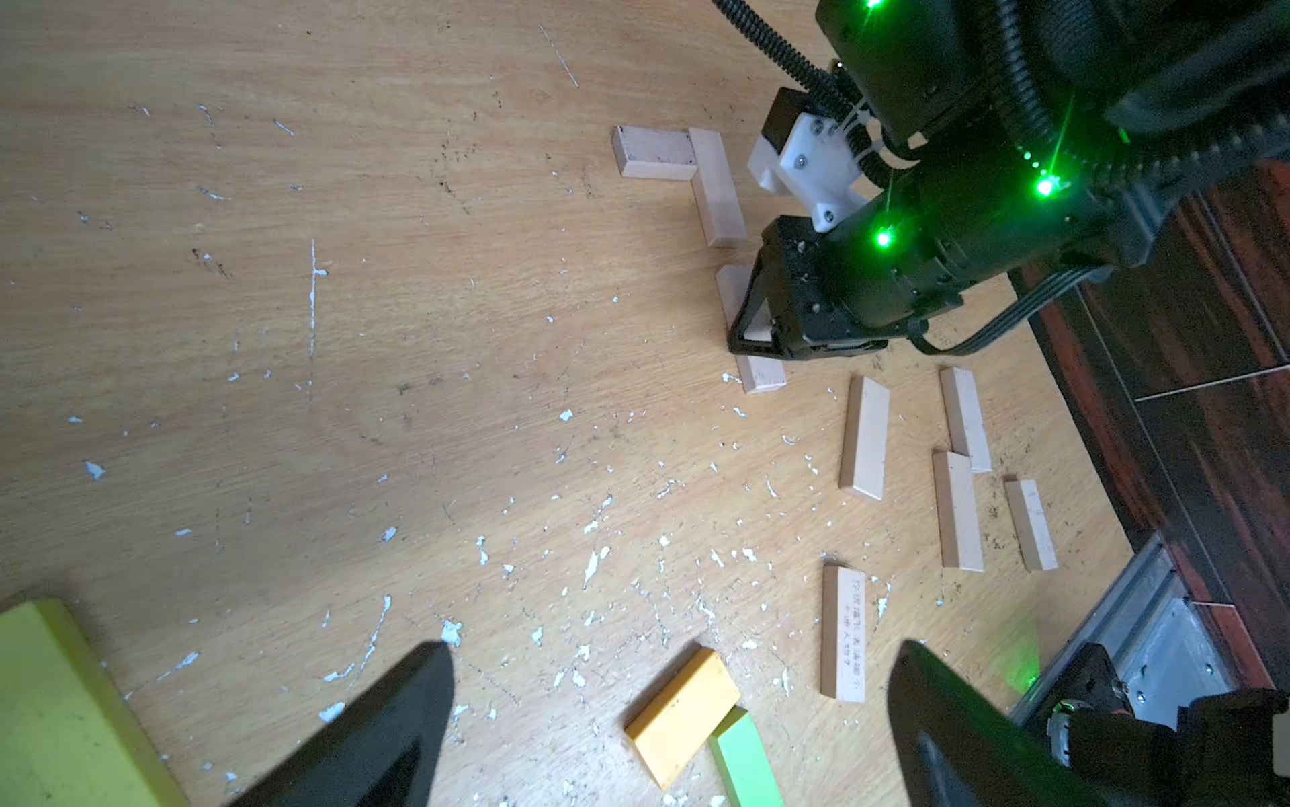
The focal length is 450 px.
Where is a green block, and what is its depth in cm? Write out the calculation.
Pixel: (736, 741)
Edges: (719, 771), (765, 754)
Span in the image = √((765 − 719)² + (771 − 754)²) = 49 px
Physical span ≈ 2.7 cm
Depth = focal length × physical span ÷ span in the image = 450 × 2.7 ÷ 49 = 24.8 cm
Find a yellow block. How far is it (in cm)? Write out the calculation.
Pixel: (669, 729)
Edges: (659, 692), (707, 737)
Span in the image = √((707 − 659)² + (737 − 692)²) = 66 px
Physical span ≈ 3.3 cm
Depth = focal length × physical span ÷ span in the image = 450 × 3.3 ÷ 66 = 22.5 cm
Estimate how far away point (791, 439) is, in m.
0.330
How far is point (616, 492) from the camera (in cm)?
26.6
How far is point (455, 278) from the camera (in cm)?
25.7
